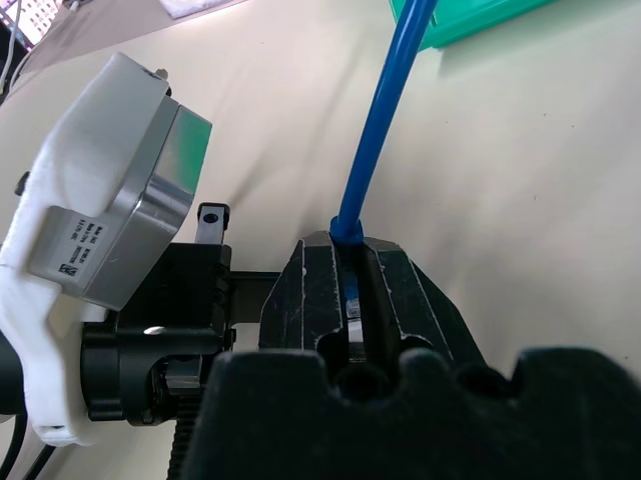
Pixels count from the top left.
how far away is the spot at pixel x=478, y=277 from the spot at pixel x=78, y=347
In m, please. Tell me briefly.
~0.124 m
What is the depth value of the spot at pixel x=549, y=235, in m? Tell me briefly.
It's about 0.133 m away.
Please identify which of the spot at pixel x=133, y=204 and the spot at pixel x=577, y=179 is nearest the camera. Tell me briefly.
The spot at pixel x=133, y=204 is in front.
hey which is further back, the spot at pixel x=78, y=347 or the spot at pixel x=23, y=83
Tell me briefly.
The spot at pixel x=23, y=83, I'd say.
Please estimate how far the spot at pixel x=577, y=179 lies from the spot at pixel x=549, y=235. In m, please. Tell me briefly.
It's about 0.022 m.
Out of the spot at pixel x=478, y=277 and the spot at pixel x=353, y=233, which one is the farther away? Tell me briefly.
It's the spot at pixel x=478, y=277.
